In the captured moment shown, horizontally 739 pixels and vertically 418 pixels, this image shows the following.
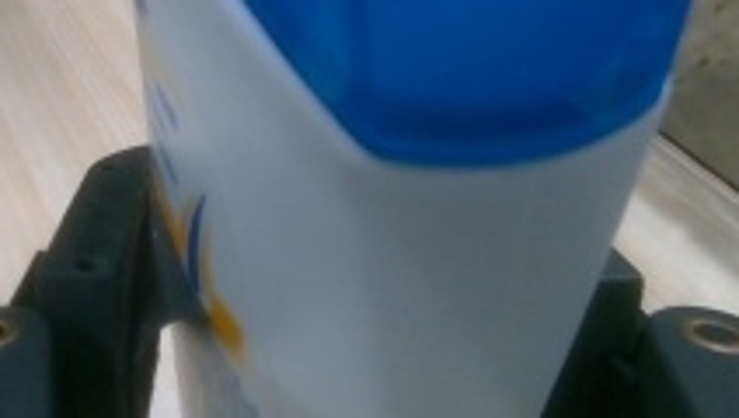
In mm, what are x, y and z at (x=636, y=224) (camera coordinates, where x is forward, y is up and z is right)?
(231, -4, 73)

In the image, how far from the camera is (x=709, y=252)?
0.226 metres

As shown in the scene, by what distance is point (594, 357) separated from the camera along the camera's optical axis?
0.084 metres

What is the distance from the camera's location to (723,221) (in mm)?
235

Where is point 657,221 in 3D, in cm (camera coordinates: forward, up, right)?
(23.3, -0.3, 7.9)

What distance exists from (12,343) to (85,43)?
0.745ft

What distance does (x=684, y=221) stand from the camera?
9.20 inches

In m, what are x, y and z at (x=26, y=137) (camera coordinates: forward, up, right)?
(0.228, 0.023, -0.110)

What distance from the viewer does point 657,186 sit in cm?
24.2

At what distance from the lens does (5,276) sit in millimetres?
192

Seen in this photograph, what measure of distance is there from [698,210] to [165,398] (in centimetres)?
16.0

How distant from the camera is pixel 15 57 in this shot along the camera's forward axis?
257 millimetres

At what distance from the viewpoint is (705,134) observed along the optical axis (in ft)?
0.792

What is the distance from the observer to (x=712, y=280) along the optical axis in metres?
0.219
